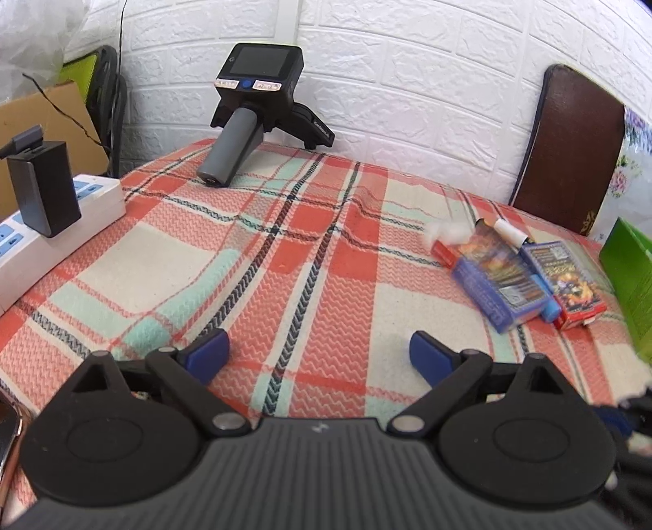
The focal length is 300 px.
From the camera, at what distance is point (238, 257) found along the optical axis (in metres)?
0.199

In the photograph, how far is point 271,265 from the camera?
7.69 inches

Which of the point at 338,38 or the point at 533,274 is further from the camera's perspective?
the point at 338,38

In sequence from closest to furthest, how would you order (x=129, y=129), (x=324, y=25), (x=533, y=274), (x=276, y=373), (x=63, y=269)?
(x=276, y=373), (x=63, y=269), (x=533, y=274), (x=324, y=25), (x=129, y=129)

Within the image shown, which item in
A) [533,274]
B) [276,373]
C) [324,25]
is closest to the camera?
[276,373]

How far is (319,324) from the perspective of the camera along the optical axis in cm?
15.9

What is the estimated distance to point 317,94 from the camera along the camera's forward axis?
38.5cm

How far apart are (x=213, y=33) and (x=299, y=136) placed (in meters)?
0.234

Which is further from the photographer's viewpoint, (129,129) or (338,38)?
(129,129)

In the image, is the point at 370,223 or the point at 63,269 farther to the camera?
the point at 370,223

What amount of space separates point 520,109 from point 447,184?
0.168 meters

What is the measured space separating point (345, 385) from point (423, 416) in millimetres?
72

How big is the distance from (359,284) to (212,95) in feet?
1.324

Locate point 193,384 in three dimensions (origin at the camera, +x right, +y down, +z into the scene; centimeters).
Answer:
(-3.4, 3.3, 7.4)

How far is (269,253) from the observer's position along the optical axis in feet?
0.672

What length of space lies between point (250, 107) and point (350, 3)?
22.0 centimetres

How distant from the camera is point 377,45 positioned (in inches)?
12.89

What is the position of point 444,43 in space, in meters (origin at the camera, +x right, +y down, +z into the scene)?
(0.171, -0.296, 0.302)

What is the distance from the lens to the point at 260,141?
0.344 meters

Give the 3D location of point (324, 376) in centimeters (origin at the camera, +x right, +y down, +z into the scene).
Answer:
(0.3, 5.2, 13.3)

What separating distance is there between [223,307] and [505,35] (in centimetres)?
47.1

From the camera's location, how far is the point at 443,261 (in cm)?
22.0

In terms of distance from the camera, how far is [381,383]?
133mm
